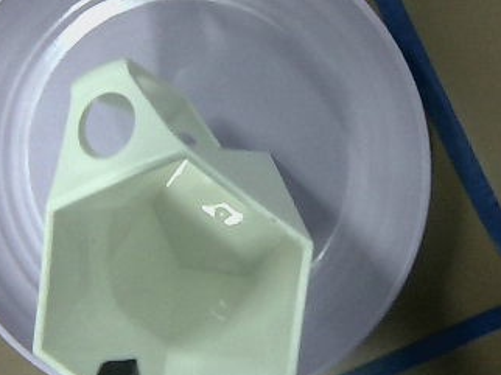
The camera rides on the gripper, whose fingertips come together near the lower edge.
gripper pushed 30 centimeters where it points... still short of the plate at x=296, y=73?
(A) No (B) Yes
A
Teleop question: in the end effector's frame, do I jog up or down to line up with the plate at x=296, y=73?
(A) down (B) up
B
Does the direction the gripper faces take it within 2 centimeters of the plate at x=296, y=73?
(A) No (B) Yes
A
